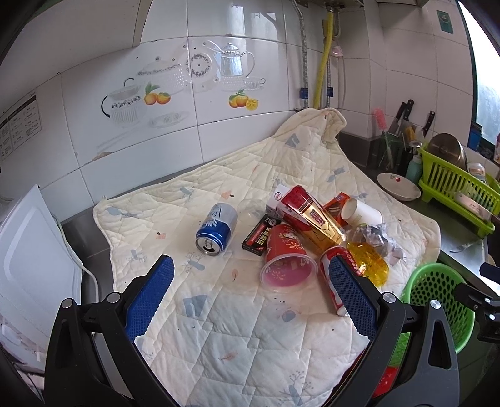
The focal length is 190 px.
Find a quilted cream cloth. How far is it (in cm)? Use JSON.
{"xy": [250, 328], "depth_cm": 25.1}
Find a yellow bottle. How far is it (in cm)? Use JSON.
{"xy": [369, 256], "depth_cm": 29.7}
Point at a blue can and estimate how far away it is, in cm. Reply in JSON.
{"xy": [217, 227], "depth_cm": 37.2}
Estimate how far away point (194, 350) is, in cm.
21.6
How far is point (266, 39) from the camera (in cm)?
43.1
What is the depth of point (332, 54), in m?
0.56
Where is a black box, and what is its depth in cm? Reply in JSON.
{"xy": [261, 235], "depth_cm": 40.0}
